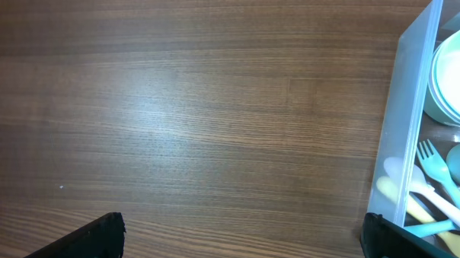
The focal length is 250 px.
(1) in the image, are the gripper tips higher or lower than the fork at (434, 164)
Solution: lower
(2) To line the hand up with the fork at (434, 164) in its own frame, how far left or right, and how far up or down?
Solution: 24.4 centimetres to the right, then 9.7 centimetres down
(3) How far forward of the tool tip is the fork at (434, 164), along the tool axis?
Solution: 19.6 centimetres
